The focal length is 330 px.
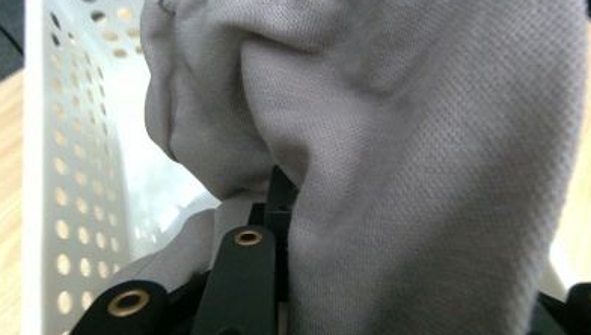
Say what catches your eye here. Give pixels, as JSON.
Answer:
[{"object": "grey knit cloth", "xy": [407, 133]}]

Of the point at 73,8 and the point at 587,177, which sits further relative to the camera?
the point at 587,177

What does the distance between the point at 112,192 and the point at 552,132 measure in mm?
218

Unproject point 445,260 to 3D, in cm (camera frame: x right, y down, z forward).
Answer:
(2.6, 1.6, 5.6)

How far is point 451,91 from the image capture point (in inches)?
2.11

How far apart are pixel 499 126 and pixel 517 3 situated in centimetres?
1.8

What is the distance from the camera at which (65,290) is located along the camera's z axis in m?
0.14

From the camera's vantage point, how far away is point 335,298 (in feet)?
0.22

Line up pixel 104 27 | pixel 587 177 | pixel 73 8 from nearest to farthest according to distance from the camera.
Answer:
pixel 73 8 → pixel 104 27 → pixel 587 177

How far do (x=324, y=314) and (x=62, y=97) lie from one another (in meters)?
0.18

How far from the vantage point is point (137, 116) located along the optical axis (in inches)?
9.53

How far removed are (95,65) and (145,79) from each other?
3.5cm

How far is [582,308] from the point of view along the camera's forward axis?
5.9cm

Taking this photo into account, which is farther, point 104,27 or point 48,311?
point 104,27

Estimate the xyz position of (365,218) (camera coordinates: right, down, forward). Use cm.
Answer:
(1.4, 1.0, 6.3)

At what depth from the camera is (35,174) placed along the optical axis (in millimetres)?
137

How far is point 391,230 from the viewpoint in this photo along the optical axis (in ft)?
0.20

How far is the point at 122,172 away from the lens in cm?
22.6
